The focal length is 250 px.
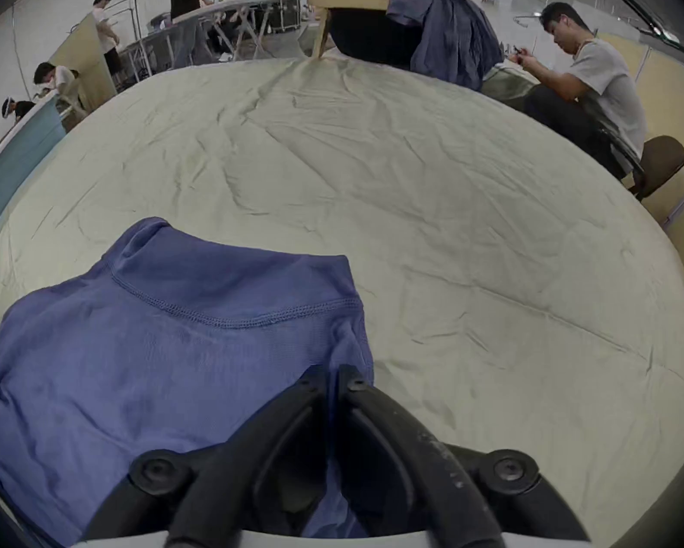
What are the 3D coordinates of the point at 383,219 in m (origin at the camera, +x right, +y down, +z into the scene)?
(0.030, -0.040, 0.174)

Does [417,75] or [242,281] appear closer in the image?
[242,281]

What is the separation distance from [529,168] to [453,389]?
0.962 feet

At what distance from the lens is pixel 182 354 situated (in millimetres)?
116

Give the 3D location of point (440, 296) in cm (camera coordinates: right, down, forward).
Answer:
(6.2, 1.4, 14.6)

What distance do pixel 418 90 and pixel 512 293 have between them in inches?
14.74

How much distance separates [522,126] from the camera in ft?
1.04

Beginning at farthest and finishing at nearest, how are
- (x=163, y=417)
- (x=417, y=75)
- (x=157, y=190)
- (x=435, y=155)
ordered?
(x=417, y=75) → (x=435, y=155) → (x=157, y=190) → (x=163, y=417)

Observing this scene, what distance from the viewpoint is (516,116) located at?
33.8 cm

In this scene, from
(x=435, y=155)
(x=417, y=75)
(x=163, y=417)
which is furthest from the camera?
(x=417, y=75)

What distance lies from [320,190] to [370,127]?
0.12 metres

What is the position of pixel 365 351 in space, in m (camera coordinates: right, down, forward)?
(0.012, 0.039, 0.118)

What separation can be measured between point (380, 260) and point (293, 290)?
0.197ft

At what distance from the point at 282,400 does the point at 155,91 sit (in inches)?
28.15

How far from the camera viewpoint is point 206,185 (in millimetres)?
186

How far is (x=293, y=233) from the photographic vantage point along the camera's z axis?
0.539 ft

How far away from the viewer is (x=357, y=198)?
0.600 feet

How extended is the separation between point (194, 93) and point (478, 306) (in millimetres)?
540

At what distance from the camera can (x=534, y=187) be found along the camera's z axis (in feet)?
0.71

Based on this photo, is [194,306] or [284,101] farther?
[284,101]

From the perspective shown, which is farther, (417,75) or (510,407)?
(417,75)

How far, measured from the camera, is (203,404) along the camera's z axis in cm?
10.5

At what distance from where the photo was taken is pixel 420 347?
131mm
